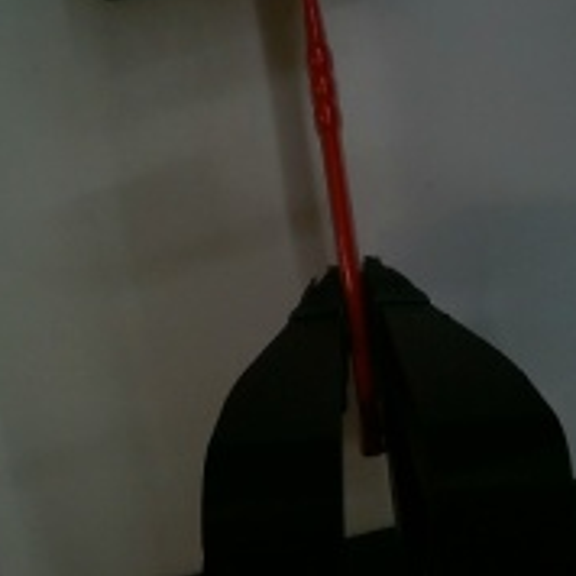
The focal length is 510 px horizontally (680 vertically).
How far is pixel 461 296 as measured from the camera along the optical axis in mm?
157

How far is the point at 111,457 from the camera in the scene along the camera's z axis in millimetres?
184

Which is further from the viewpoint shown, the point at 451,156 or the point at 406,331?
the point at 451,156

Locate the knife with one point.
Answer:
[315, 76]

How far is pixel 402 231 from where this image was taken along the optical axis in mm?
158

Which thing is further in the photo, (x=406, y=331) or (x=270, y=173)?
(x=270, y=173)

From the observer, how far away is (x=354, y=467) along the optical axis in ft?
0.526

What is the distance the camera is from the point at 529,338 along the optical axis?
6.14 inches

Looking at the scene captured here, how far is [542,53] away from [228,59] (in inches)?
3.81

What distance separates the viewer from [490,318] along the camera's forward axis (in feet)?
0.514

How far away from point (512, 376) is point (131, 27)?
14.0cm

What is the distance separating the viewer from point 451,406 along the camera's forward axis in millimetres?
78

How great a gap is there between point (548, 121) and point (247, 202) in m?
0.096

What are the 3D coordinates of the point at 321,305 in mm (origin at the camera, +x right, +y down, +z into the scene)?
(8, 3, 114)

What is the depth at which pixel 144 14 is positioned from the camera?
6.34 inches

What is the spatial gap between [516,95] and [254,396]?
112 millimetres

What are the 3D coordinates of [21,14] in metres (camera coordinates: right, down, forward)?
(-0.086, -0.067, 0.168)
